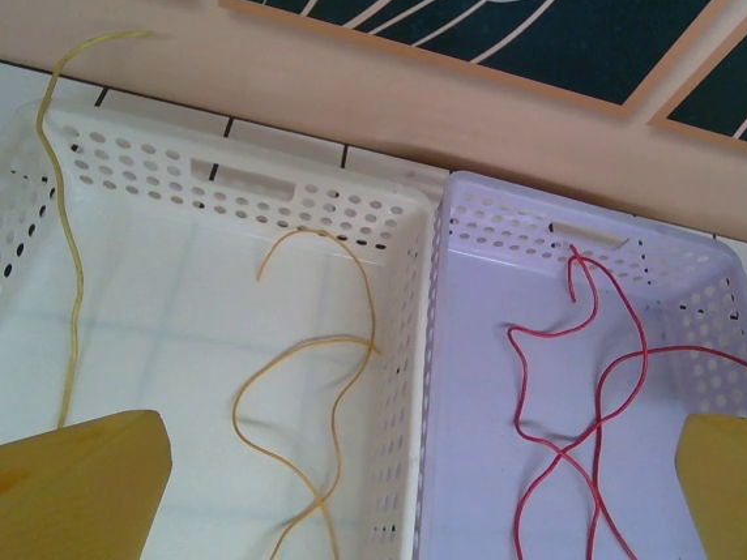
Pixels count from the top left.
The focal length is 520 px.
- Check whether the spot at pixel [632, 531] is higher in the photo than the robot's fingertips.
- No.
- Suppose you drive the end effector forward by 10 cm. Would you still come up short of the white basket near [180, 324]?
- Yes.
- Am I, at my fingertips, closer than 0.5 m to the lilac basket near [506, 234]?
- Yes.
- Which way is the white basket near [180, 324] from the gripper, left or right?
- Left.
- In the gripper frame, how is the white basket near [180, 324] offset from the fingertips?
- Left by 15.7 cm, down by 12.2 cm and forward by 21.1 cm.
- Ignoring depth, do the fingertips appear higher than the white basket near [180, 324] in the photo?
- No.
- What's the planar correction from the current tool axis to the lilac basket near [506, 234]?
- Right by 6.8 cm and down by 9.9 cm.
